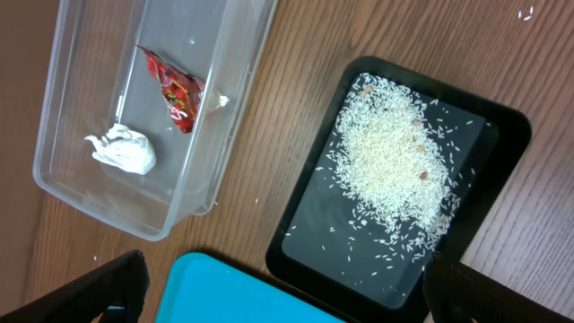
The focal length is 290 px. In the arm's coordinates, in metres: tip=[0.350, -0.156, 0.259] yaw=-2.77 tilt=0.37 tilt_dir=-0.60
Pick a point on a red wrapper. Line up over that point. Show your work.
Red wrapper: pixel (182, 86)
Spot straight below the gripper: (332, 162)
Offset right in the picture ≈ -0.175 m
Offset up in the picture ≈ 0.090 m
Picture right, in the arm's axes = (cos(yaw), sin(yaw)) = (cos(-2.77), sin(-2.77)) = (-0.932, -0.363)
Picture up, in the arm's axes = (-sin(yaw), cos(yaw)) = (0.363, -0.932)
Move = offset right * picture right + offset up * picture up = -0.175 * (-0.932, -0.363) + 0.090 * (0.363, -0.932) = (0.196, -0.020) m
Target = tip + move = (0.350, -0.156) + (0.196, -0.020) = (0.546, -0.176) m
Distance to move = sqrt(0.196^2 + (-0.020)^2) = 0.197 m
Lined up before moving (within 0.02 m)? 0.197 >= 0.02, so no
